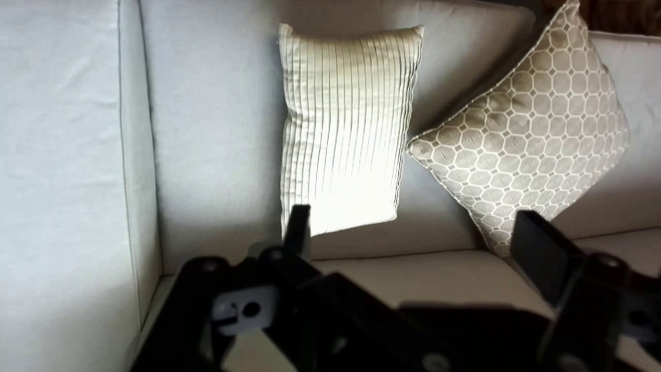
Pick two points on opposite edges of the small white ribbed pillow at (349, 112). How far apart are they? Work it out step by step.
Actual size ≈ 36.2 cm
Opposite edges: (348, 228), (351, 38)
Apparent size = √((351 - 348)² + (228 - 38)²) = 190 px
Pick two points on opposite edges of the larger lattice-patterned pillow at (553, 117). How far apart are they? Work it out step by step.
Actual size ≈ 44.4 cm
Opposite edges: (458, 202), (608, 69)
Apparent size = √((608 - 458)² + (202 - 69)²) = 200 px
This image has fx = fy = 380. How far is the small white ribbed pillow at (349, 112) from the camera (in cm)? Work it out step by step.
Depth = focal length × actual size / apparent size = 380 × 36.2 / 190 = 72.4 cm
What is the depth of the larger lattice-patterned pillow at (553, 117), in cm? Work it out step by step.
Depth = focal length × actual size / apparent size = 380 × 44.4 / 200 = 84.4 cm
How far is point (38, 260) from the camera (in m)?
0.65
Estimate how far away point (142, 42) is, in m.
0.67
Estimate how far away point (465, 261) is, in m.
0.98
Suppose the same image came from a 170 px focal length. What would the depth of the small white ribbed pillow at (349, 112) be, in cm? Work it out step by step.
Depth = focal length × actual size / apparent size = 170 × 36.2 / 190 = 32.4 cm
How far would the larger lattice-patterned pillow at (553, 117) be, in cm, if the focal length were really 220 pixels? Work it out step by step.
Depth = focal length × actual size / apparent size = 220 × 44.4 / 200 = 48.8 cm
